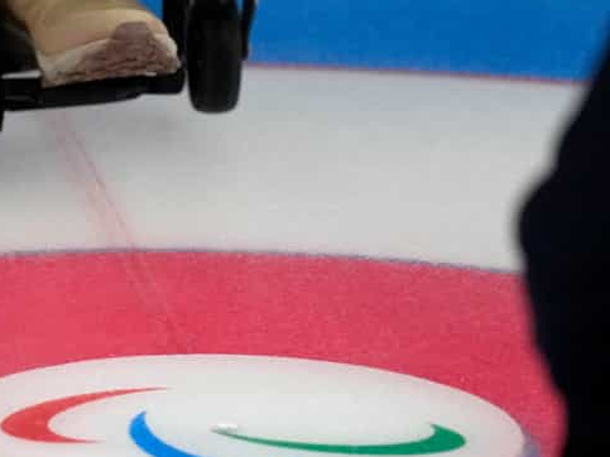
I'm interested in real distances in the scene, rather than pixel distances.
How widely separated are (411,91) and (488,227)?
1.73m

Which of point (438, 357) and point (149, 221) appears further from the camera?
point (149, 221)

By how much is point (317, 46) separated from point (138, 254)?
2.90 metres

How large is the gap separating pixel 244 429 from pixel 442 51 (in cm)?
432

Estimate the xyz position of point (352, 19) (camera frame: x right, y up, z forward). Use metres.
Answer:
(0.10, 0.43, 10.64)

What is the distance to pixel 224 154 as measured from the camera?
8.37 m

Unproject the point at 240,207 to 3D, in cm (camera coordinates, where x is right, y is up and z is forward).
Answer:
(-10, 3, 778)

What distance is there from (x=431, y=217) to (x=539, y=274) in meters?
5.06

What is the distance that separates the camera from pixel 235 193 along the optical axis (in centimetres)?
793

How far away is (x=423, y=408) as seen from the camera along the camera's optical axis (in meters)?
5.99

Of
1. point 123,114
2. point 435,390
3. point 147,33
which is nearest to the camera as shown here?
point 435,390

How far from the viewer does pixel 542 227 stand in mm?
2670

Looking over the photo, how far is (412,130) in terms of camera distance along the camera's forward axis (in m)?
8.82

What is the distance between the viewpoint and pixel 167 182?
26.2ft

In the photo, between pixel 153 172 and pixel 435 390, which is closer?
pixel 435 390

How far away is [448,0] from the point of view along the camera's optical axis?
11061 millimetres

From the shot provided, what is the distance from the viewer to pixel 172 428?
19.0ft

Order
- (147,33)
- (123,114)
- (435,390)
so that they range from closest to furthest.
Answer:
1. (435,390)
2. (147,33)
3. (123,114)

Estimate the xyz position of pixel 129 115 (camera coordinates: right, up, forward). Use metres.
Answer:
(-0.30, 0.20, 8.86)

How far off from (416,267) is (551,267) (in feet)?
14.9

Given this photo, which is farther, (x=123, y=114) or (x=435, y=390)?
(x=123, y=114)

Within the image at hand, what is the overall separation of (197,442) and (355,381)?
505mm

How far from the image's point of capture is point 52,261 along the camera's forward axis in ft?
23.5
